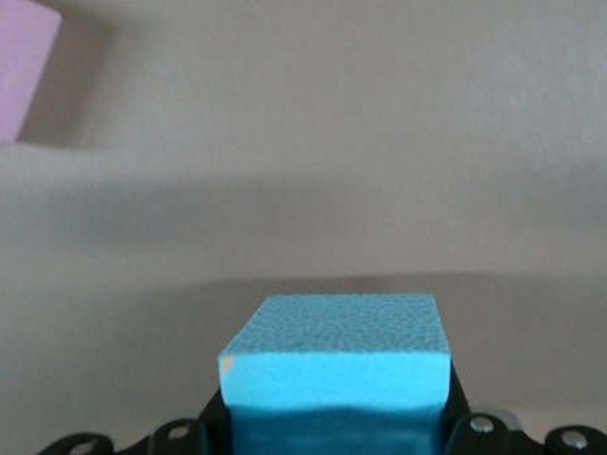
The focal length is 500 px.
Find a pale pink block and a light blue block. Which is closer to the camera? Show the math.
Pale pink block: pixel (10, 30), depth ≈ 19.8 cm
Light blue block: pixel (336, 380), depth ≈ 11.9 cm
Comparison: 11.9 < 19.8
Closer: light blue block
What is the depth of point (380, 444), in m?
0.121
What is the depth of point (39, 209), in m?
0.231
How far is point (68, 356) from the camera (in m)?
0.237
